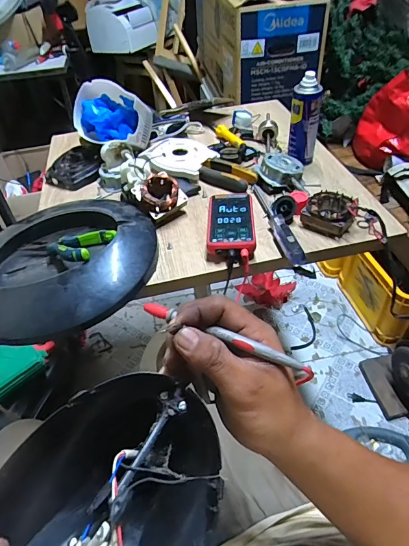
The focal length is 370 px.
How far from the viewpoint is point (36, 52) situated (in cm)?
176.9

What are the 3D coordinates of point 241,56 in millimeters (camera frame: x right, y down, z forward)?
(108, -640, 1105)

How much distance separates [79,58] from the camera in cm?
228.8

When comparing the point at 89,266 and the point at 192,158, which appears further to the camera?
the point at 192,158

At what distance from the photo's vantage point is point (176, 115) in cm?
88.9

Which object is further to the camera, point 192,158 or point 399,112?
point 399,112

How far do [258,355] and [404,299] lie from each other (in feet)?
3.342

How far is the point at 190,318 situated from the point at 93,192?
1.797ft

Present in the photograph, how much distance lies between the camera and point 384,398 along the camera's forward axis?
1.152 meters

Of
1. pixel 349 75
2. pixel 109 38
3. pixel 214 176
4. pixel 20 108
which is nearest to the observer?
pixel 214 176

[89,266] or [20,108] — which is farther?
[20,108]

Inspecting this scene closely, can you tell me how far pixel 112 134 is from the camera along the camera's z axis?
752 millimetres

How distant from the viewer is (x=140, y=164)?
65.6 cm

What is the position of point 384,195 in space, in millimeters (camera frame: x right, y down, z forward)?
(578, -249, 1200)

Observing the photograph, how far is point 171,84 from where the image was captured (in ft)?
6.725

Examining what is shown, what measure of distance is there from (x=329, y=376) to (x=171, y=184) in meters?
0.897

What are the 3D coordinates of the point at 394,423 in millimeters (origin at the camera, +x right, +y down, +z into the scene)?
(562, 445, 1107)

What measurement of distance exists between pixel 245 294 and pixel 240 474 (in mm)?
1073

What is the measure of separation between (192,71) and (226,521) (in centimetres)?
207.9

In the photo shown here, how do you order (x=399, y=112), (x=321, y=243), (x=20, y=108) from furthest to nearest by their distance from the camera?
(x=20, y=108) > (x=399, y=112) > (x=321, y=243)

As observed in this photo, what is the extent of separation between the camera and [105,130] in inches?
29.24

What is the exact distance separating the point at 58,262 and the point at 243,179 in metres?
0.366

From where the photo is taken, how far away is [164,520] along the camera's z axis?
28.6 centimetres
